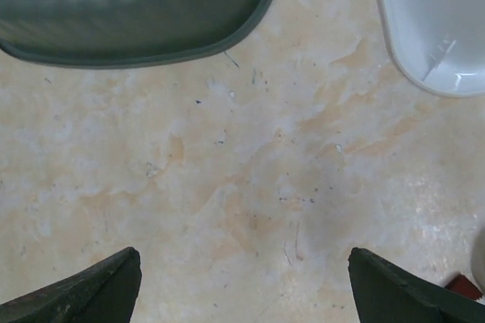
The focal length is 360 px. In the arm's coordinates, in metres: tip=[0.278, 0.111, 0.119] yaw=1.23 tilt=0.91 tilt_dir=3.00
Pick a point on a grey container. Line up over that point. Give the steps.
Grey container: pixel (97, 26)
Going straight down, the gripper lands at: (286, 238)
Gap right in the picture ≈ -0.119 m
Gap up in the picture ≈ 0.140 m
Picture right, in the arm's axes = (cos(yaw), sin(yaw)) = (cos(1.23), sin(1.23)) = (0.334, 0.942)
Picture up, in the arm's axes = (-sin(yaw), cos(yaw)) = (-0.942, 0.334)
Move = gap right × picture right + gap up × picture up = -0.119 × (0.334, 0.942) + 0.140 × (-0.942, 0.334) = (-0.172, -0.065) m
Goal = tip + move = (0.278, 0.111) + (-0.172, -0.065) = (0.106, 0.046) m
Distance to move = √((-0.172)² + (-0.065)²) = 0.184 m
Lined up before the move (within 0.02 m)? 0.184 ≥ 0.02, so no
